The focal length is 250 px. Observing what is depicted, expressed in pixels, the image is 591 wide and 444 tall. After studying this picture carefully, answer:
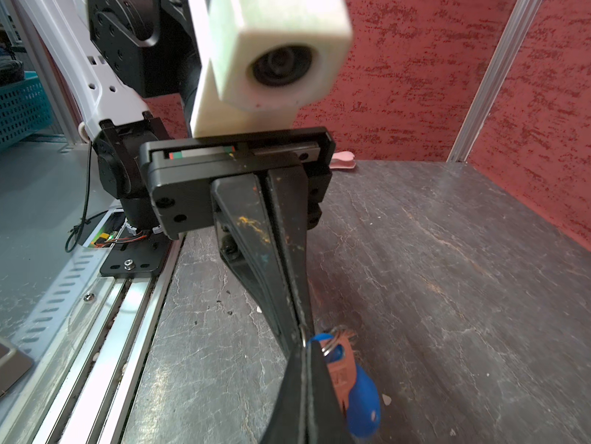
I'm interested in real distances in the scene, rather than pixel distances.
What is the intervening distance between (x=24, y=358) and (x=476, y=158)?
945 mm

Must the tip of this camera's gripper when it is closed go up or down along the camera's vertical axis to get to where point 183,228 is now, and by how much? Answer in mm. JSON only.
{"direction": "up", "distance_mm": 46}

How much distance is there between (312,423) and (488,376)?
30.3 centimetres

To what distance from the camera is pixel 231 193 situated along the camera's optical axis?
0.371ft

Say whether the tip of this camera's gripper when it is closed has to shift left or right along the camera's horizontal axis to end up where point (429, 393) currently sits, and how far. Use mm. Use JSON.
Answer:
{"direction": "right", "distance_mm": 131}

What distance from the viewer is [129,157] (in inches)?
11.50

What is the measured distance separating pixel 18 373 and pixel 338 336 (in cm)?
30.4

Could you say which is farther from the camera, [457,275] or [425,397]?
[457,275]

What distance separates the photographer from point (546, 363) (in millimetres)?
278

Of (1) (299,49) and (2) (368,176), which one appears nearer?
(1) (299,49)

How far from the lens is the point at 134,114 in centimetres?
30.1

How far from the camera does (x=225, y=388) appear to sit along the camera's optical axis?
240 millimetres

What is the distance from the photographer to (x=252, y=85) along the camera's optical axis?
0.265 feet

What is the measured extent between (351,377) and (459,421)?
0.685 feet

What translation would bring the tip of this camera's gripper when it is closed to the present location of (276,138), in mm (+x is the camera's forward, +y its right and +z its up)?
(39, -13, 91)

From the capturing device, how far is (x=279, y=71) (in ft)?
0.259

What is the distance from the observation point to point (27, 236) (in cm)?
36.3

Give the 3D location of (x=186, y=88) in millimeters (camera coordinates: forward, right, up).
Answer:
(179, -78, 89)

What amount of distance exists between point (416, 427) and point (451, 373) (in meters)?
0.071

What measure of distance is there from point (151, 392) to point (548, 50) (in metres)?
0.882

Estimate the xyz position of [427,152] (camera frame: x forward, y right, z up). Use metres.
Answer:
(0.748, 0.405, 0.198)

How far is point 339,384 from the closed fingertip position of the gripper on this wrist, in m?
0.023

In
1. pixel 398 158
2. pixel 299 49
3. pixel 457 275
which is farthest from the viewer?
pixel 398 158

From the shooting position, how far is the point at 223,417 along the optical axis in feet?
0.733

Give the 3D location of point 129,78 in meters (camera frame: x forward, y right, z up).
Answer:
(0.186, -0.123, 0.100)

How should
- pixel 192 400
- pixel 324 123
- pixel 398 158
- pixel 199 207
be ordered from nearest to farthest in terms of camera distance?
1. pixel 199 207
2. pixel 192 400
3. pixel 324 123
4. pixel 398 158

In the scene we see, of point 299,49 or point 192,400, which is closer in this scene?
point 299,49
